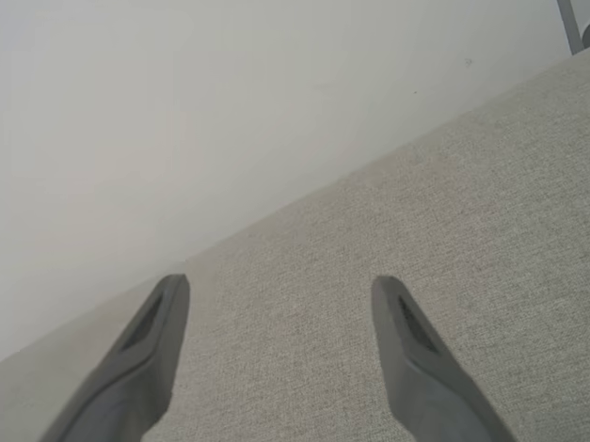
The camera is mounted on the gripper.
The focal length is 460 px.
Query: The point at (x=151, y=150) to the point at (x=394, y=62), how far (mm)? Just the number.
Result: 315
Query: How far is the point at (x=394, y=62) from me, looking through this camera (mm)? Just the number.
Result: 527
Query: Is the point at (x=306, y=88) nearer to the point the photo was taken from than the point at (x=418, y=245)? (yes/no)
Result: No.
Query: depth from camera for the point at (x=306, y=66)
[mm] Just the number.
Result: 528
